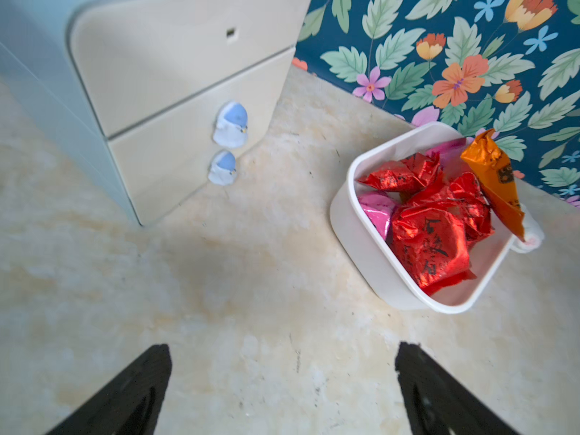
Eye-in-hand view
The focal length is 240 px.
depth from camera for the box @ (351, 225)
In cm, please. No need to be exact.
24 cm
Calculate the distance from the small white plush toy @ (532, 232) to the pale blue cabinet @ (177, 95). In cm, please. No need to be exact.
46 cm
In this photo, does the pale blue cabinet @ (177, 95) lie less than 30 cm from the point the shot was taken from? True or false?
true
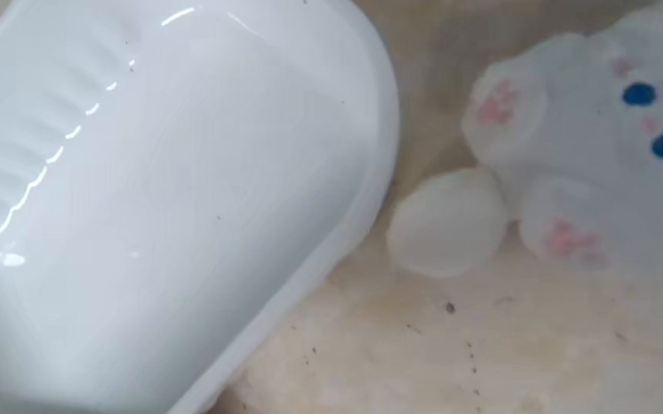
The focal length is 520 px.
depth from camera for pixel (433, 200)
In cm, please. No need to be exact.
20 cm
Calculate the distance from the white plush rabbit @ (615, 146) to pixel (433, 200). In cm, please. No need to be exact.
5 cm
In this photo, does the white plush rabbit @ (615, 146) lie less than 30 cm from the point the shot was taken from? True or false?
true
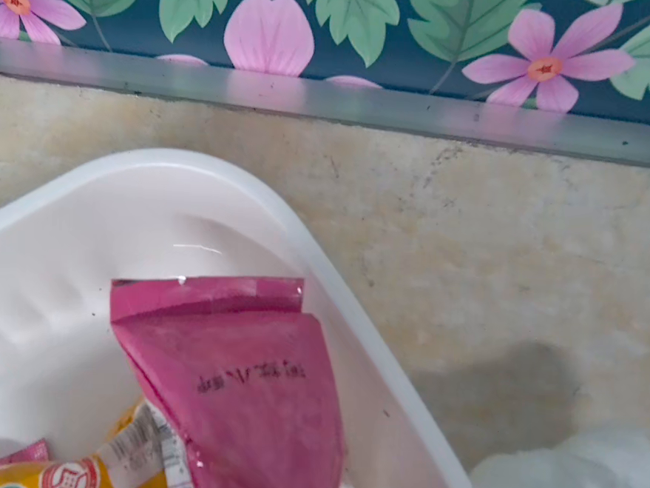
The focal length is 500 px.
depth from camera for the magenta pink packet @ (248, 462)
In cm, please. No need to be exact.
9 cm
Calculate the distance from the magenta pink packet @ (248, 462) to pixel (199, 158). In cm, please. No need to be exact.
8 cm
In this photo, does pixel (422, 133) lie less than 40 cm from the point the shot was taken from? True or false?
true
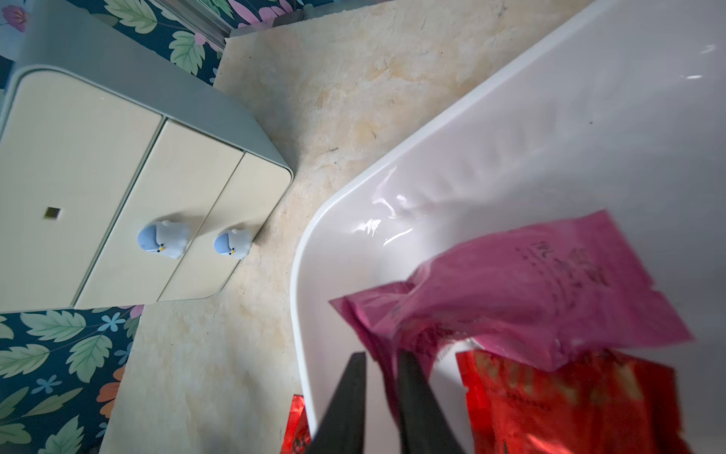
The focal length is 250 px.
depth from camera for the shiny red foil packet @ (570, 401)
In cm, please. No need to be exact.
10 cm
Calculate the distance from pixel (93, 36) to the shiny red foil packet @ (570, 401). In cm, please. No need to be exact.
33 cm
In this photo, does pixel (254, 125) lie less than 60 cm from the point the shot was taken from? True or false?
true
